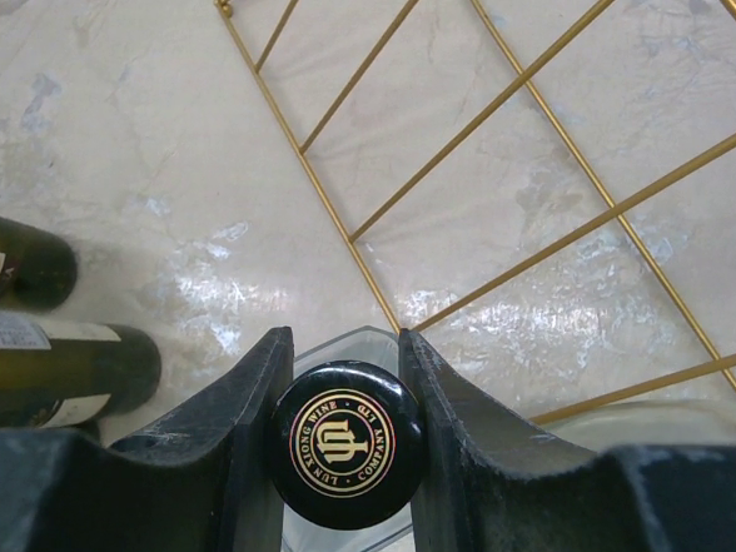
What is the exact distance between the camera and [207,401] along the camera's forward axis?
9.5cm

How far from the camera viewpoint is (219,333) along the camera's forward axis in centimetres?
44.6

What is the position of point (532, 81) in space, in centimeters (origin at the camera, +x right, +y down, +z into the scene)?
(13.1, -15.5, 43.7)

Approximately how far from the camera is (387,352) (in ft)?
1.39

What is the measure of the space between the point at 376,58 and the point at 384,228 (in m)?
0.15

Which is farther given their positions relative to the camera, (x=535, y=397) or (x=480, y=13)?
(x=480, y=13)

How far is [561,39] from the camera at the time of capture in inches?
10.52

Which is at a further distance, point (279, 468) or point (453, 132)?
point (453, 132)

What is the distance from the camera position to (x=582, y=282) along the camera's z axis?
0.41 m

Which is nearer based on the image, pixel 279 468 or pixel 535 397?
pixel 279 468

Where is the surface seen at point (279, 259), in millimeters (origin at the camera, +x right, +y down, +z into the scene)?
(-73, -13, 447)

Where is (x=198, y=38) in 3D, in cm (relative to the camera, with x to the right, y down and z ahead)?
(-15.5, -21.7, 48.9)

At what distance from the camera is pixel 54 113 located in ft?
1.64

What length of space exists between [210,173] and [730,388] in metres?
0.43

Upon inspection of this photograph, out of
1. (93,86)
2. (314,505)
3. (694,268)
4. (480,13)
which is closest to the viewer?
(314,505)

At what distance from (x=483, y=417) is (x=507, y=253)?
0.35 metres

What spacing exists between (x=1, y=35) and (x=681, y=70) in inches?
24.33

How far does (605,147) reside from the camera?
42.2 centimetres

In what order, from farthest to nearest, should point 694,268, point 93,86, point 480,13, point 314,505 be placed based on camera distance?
1. point 93,86
2. point 480,13
3. point 694,268
4. point 314,505

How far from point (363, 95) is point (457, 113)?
80mm

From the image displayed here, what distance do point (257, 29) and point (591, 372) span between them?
400mm

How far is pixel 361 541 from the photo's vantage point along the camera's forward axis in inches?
16.00

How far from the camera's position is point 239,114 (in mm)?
471
